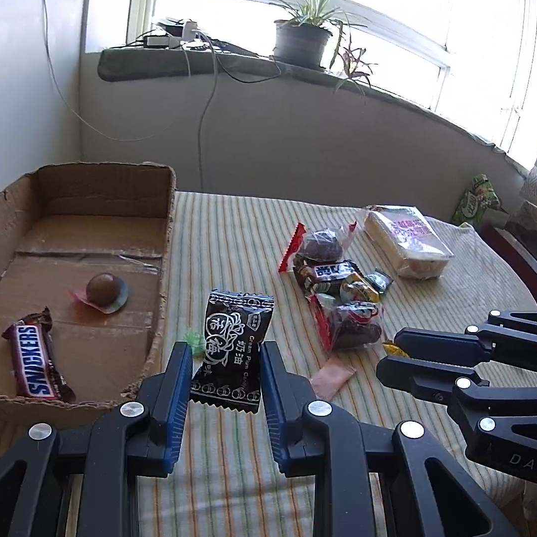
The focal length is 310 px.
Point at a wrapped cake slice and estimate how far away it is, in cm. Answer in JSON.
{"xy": [406, 242], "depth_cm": 32.0}
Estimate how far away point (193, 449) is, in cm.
15.6
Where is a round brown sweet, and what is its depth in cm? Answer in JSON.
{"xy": [101, 288], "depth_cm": 22.3}
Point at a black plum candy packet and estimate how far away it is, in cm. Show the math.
Location: (233, 351)
Opposite edges: (223, 408), (241, 293)
Apparent span = sqrt((241 - 223)^2 + (408 - 293)^2) = 116 px
Real span ≈ 4.9 cm
Depth = focal length * real span / apparent span = 310 * 4.9 / 116 = 13.1 cm
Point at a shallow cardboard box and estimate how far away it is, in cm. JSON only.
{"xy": [111, 200], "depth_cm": 32.1}
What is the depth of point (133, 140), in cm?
65.7
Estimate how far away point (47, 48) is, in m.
0.37
